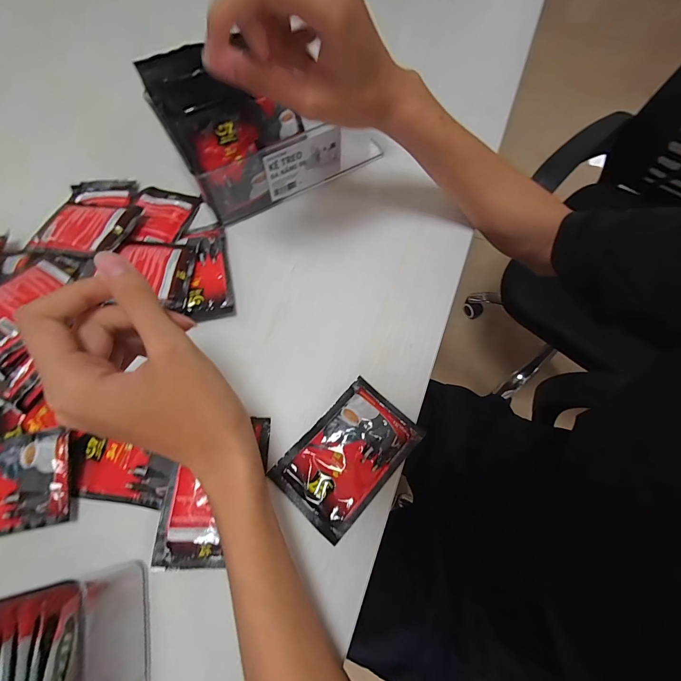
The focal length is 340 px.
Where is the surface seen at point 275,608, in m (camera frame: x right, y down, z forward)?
(-0.034, 0.138, 0.178)

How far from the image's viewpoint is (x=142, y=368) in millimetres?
173

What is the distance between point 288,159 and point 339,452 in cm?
26.9

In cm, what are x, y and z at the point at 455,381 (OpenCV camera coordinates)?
(37.9, 13.3, 113.1)

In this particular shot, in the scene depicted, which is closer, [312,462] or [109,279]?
[109,279]

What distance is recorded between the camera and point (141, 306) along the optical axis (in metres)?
0.18

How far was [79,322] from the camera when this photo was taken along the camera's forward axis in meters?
0.19

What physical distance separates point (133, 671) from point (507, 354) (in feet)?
3.70

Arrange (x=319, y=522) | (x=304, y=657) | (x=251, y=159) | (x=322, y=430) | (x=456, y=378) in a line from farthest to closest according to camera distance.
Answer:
(x=456, y=378) → (x=251, y=159) → (x=322, y=430) → (x=319, y=522) → (x=304, y=657)

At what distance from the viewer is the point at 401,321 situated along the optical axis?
31.4 cm

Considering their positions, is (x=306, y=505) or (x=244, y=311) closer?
(x=306, y=505)

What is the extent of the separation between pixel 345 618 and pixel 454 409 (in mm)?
370

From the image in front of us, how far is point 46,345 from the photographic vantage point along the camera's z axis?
16.4 centimetres

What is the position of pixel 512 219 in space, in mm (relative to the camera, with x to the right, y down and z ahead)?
(163, -114, 326)

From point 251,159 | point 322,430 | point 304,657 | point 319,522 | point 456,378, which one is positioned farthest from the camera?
point 456,378

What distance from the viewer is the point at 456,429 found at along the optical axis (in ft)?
1.70

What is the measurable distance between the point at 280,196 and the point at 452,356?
36.20 inches

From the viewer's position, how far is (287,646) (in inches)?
6.84

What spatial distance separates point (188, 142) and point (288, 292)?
0.469ft

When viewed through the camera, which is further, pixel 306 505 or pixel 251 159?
pixel 251 159

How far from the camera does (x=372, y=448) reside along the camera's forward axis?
0.26 meters

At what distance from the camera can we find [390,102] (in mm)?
242

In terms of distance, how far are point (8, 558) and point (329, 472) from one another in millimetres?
226
